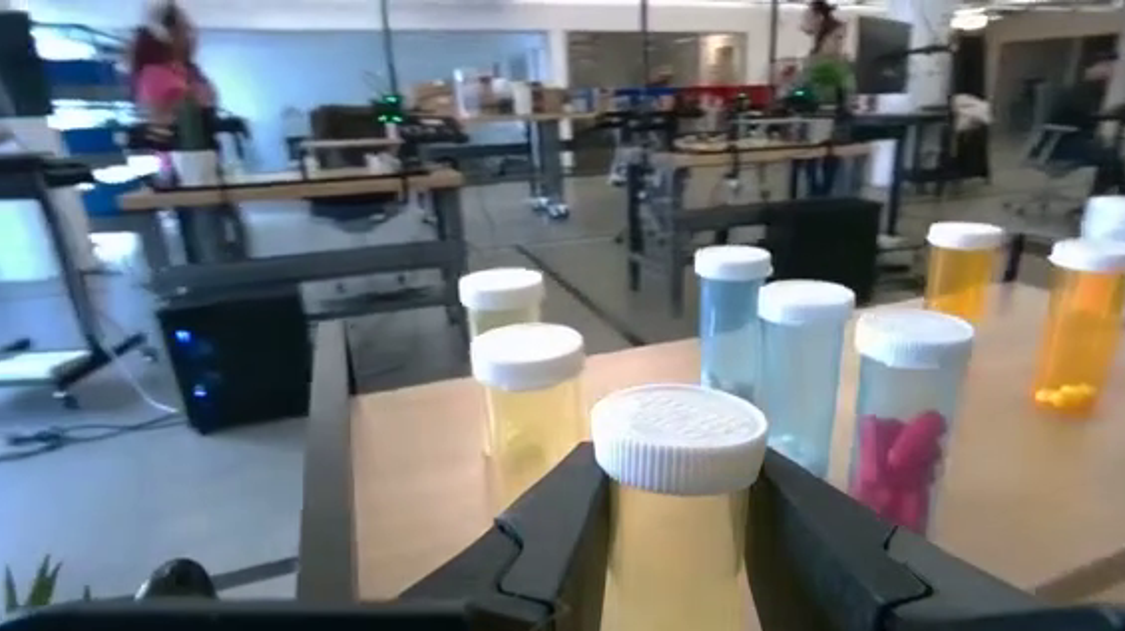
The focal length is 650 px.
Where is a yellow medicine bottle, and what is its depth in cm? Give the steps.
Pixel: (964, 241)
Edges: (929, 259), (992, 276)
Size in pixels = √((992 − 929)² + (276 − 259)²) = 65 px
Actual size ≈ 2.6 cm
Depth = focal length × actual size ÷ size in pixels = 650 × 2.6 ÷ 65 = 26.0 cm
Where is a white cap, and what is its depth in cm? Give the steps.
Pixel: (681, 434)
Edges: (594, 439), (765, 439)
Size in pixels = 765 − 594 = 171 px
Actual size ≈ 2.5 cm
Depth = focal length × actual size ÷ size in pixels = 650 × 2.5 ÷ 171 = 9.5 cm
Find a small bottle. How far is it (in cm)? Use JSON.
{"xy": [910, 339], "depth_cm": 15.2}
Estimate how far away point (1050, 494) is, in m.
0.196
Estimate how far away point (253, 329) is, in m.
2.292
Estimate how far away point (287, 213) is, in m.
2.883
